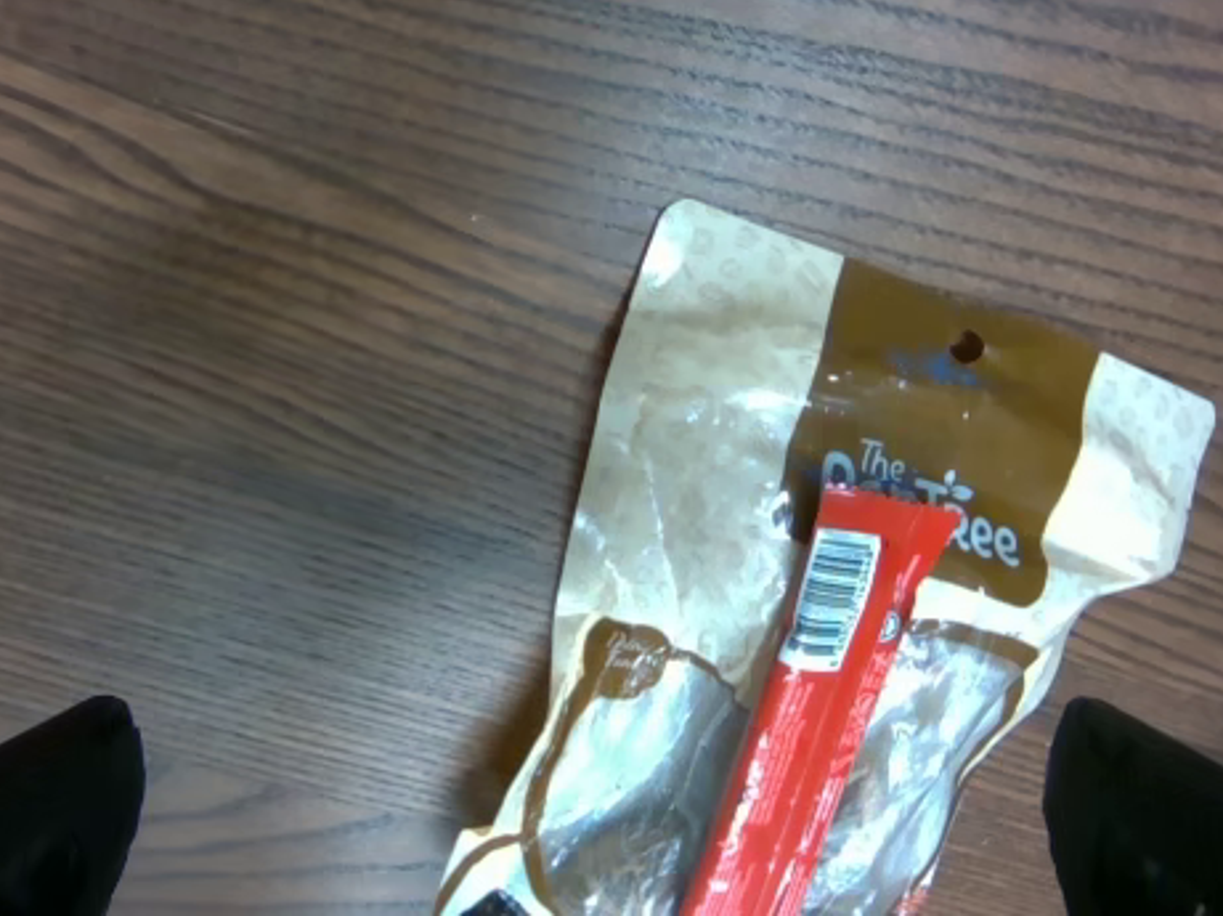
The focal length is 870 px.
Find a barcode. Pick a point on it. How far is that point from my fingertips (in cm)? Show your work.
Where the fingertips would meet: pixel (574, 746), depth: about 9.5 cm
Barcode: pixel (847, 548), depth: about 19.0 cm
Ahead = object depth - fingertip depth = 19.0 - 9.5 = 9.5 cm
Right of the fingertips: about 5.9 cm
Down from the fingertips: about -1.0 cm
Distance = sqrt(ahead^2 + right^2 + down^2) = sqrt(9.5^2 + 5.9^2 + (-1.0)^2) = 11.2 cm
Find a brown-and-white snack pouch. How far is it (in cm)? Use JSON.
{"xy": [805, 373], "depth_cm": 19.9}
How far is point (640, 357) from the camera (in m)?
0.201
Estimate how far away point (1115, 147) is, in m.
0.197
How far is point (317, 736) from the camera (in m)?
0.233
